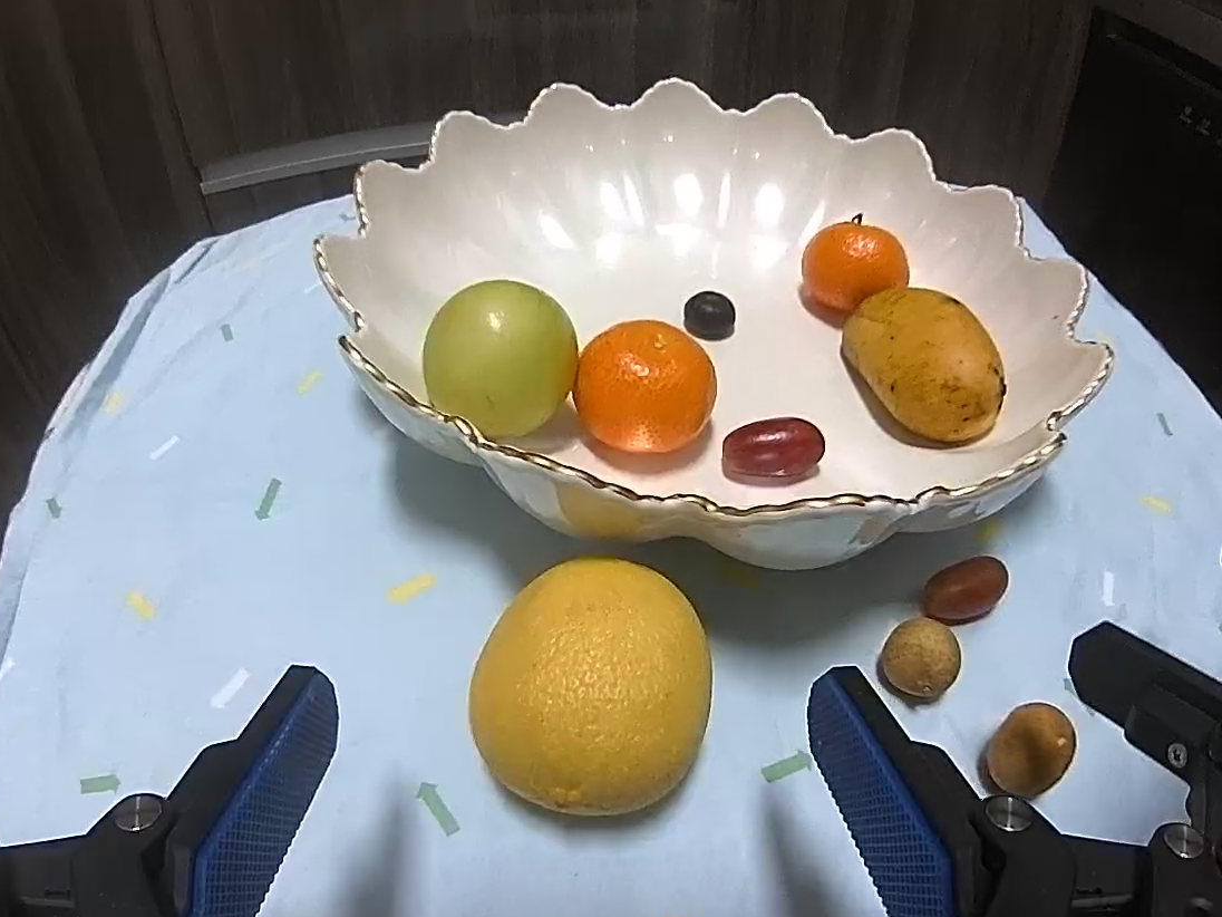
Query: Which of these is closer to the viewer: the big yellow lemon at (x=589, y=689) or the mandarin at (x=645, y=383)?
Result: big yellow lemon
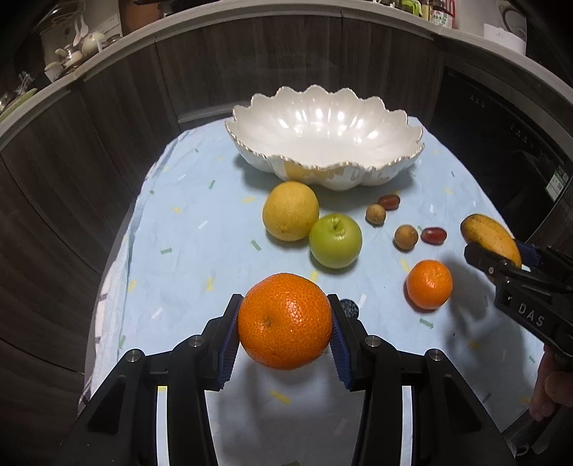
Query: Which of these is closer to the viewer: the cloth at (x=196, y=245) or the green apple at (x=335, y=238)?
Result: green apple
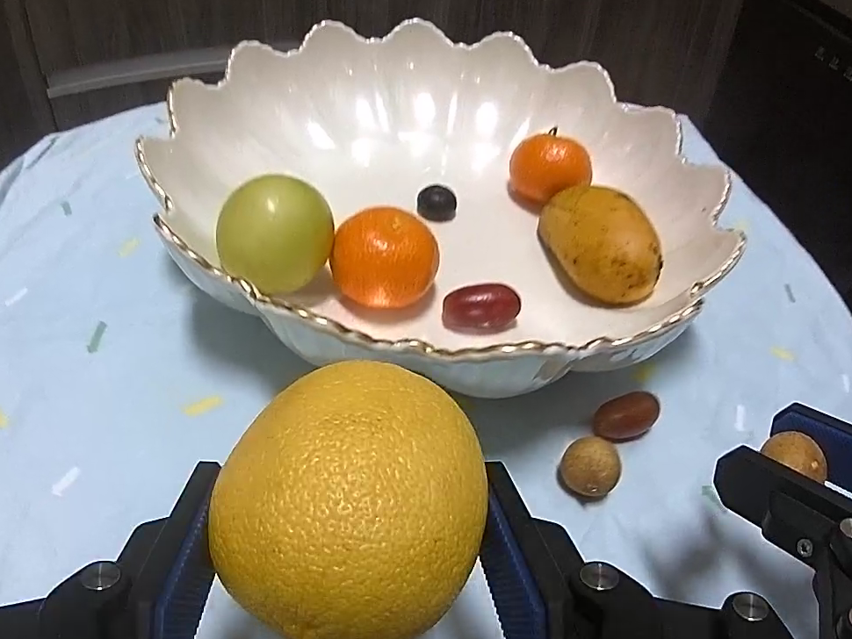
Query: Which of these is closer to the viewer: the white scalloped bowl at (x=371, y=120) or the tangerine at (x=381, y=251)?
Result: tangerine
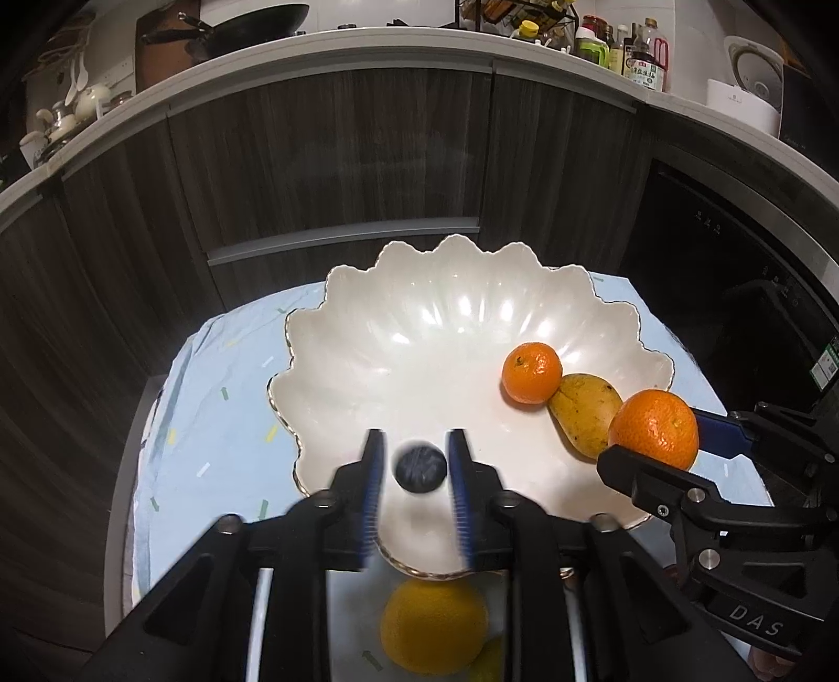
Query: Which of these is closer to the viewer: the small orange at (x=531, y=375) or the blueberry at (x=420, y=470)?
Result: blueberry
